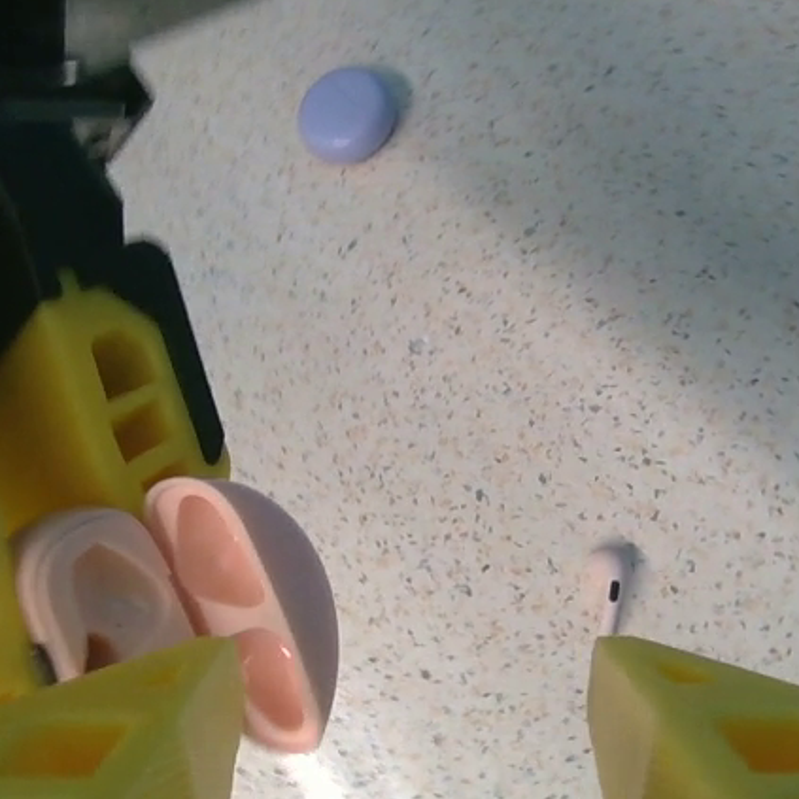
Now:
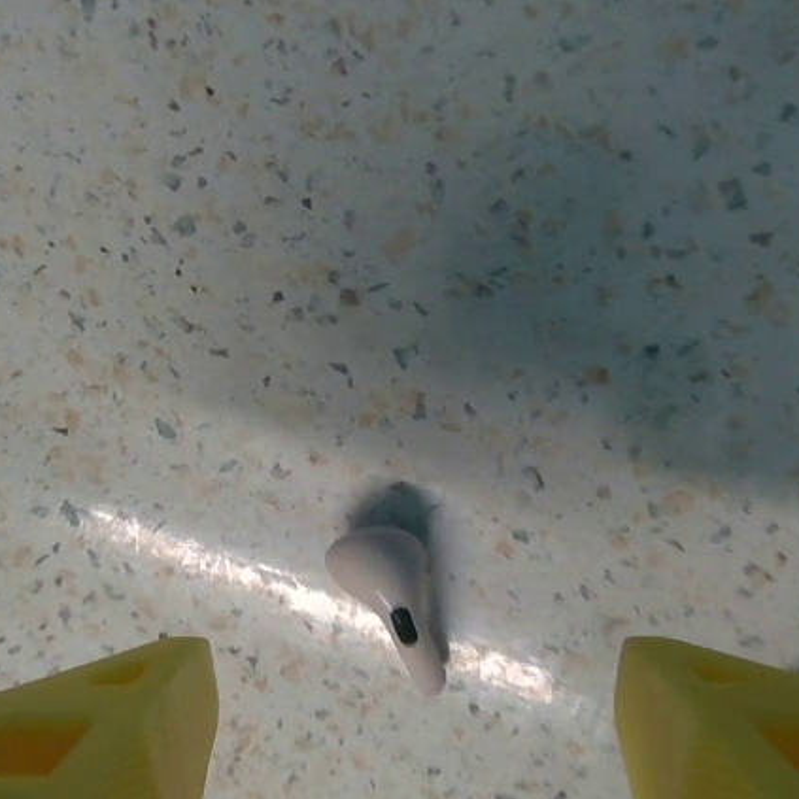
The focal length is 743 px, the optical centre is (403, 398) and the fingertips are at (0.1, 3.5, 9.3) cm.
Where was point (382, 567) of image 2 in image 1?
[613, 563]
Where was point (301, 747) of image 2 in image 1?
[521, 649]
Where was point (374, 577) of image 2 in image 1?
[608, 566]
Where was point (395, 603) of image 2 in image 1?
[614, 578]
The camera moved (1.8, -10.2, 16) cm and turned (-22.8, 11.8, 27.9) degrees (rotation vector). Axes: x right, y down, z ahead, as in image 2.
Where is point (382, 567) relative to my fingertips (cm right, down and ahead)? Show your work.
Match in image 1: (613, 563)
Lens distortion: small
Without the rotation = (613, 563) rotated by (22.8, -11.8, -27.9) degrees = (440, 194)
Parallax in y = 194 - 567 = -373 px
Pixels from centre = 194 - 398 = -204 px
Depth = (focal length * move down - pixels from centre * move ahead) / parallax = (743 * (-10.2) - (-204) * 16) / (-373) = (-7578.6 - (-3264)) / (-373) = -4314.6 / (-373) = 11.6 cm
Right of the camera = (x - centre x) * depth / focal length = (382 - 403) * 11.6 / 743 = -0.3 cm
Down from the camera = (y - centre y) * depth / focal length = (567 - 398) * 11.6 / 743 = 2.6 cm
Offset = (right, down, depth) - fingertips = (-0.3, 2.6, 11.6) - (0.1, 3.5, 9.3) = (-0.4, -0.9, 2.3) cm
Between the fingers? no
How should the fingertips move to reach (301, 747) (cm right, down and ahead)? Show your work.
Match in image 1: (521, 649)
Lens distortion: small
Without the rotation = (521, 649) rotated by (22.8, -11.8, -27.9) degrees = (398, 310)
Parallax in y = 310 - 747 = -437 px
Pixels from centre = 310 - 398 = -88 px
Depth = (focal length * move down - pixels from centre * move ahead) / parallax = (743 * (-10.2) - (-88) * 16) / (-437) = (-7578.6 - (-1408)) / (-437) = -6170.6 / (-437) = 14.1 cm
Right of the camera = (x - centre x) * depth / focal length = (301 - 403) * 14.1 / 743 = -1.9 cm
Down from the camera = (y - centre y) * depth / focal length = (747 - 398) * 14.1 / 743 = 6.6 cm
Offset = (right, down, depth) - fingertips = (-1.9, 6.6, 14.1) - (0.1, 3.5, 9.3) = (-2.0, 3.1, 4.8) cm
Between the fingers? no
